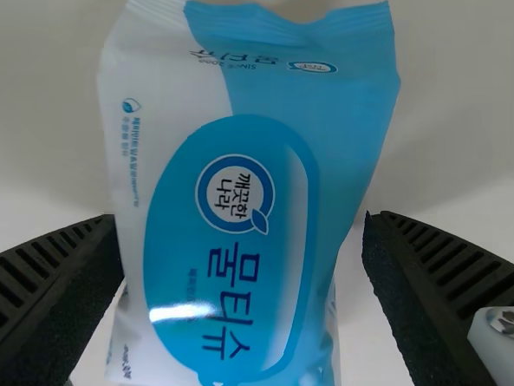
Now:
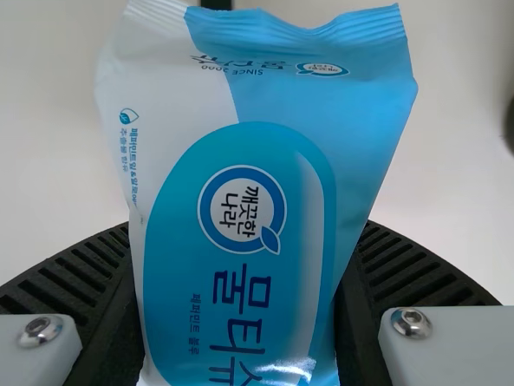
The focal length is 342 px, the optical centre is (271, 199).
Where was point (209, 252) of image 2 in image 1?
moved
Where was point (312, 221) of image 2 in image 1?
moved
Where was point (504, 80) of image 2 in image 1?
out of view
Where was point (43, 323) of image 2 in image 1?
out of view
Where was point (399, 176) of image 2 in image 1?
out of view
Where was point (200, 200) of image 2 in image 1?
moved
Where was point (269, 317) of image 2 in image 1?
moved
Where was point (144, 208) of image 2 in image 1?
moved
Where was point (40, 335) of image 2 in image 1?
out of view
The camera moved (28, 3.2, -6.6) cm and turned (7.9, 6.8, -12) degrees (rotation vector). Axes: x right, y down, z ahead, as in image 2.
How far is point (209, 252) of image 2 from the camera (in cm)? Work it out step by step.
In image 1: it moved, so can't triangulate
Depth by eye: about 7.6 cm
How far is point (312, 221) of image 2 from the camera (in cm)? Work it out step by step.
In image 1: it moved, so can't triangulate
Depth by eye: about 7.6 cm
